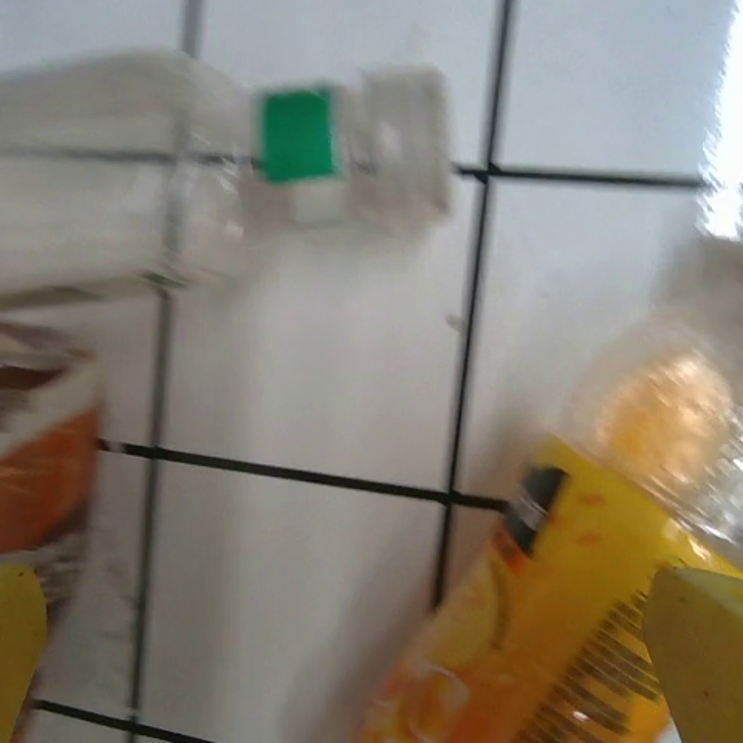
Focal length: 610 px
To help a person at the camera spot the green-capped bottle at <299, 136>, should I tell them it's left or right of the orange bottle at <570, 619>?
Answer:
left
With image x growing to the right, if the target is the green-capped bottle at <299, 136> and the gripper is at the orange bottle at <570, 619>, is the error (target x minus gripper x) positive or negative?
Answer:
negative
